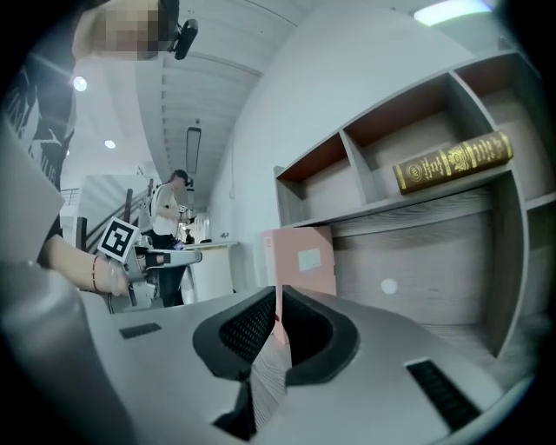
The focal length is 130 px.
how much farther the spot at pixel (198, 122) is than the spot at pixel (272, 156) (millimeters) = 760
the spot at pixel (261, 335) depth from viewpoint (millimeters) = 82
pink folder pixel = (299, 258)
